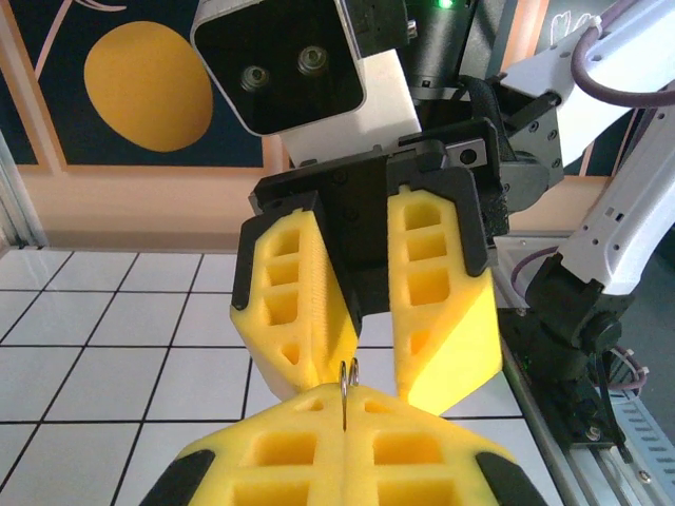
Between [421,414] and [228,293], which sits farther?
[228,293]

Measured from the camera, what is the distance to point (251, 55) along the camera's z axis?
0.121 metres

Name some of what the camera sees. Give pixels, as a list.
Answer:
- thin silvery metal keyring [344,387]

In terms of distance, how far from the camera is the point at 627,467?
15.96 inches

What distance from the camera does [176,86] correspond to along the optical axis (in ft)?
1.955

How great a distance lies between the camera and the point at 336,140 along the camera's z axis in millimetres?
160

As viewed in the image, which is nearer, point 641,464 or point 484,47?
point 484,47

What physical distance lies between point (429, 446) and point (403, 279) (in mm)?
47

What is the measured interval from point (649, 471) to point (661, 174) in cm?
28.8

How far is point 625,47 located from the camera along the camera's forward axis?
0.799ft

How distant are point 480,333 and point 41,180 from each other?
30.29 inches

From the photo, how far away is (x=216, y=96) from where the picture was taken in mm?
607

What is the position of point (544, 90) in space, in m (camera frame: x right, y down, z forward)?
(0.125, -0.099, 0.247)

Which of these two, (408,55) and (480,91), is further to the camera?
(480,91)

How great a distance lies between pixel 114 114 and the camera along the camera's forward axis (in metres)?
0.612

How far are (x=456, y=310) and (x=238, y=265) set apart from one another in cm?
6.9

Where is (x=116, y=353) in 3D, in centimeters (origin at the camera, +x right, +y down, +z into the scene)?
(-25.9, 11.6, 49.0)

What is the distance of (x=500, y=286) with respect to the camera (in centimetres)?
62.9
